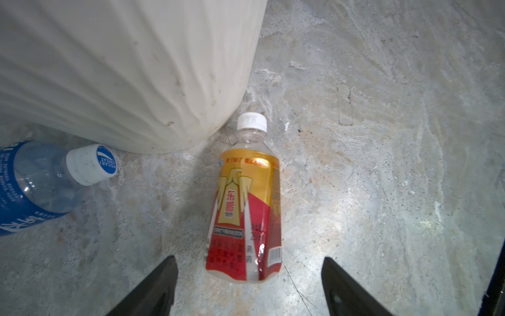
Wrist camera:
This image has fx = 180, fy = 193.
Seen from the camera, in which direction would pushing the bottle at x=244, y=249 sideways never bring it nearer to the white cap at x=92, y=166: left or right? Answer: right
If this image were projected onto a see-through screen, is the white cap at x=92, y=166 on the right or left for viewers behind the screen? Answer: right
Reading the photo as a north-up map, which of the bottle at x=244, y=249 or the white cap at x=92, y=166 would you reach first when walking in from its northern edge? Answer: the white cap
